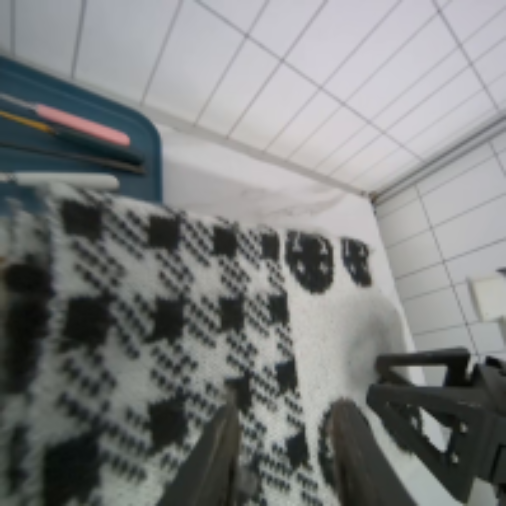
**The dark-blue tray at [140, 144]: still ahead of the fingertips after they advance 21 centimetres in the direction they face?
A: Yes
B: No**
A

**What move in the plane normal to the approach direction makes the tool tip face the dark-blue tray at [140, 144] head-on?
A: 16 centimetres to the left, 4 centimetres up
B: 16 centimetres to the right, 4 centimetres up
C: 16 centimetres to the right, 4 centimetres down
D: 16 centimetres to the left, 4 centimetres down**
A

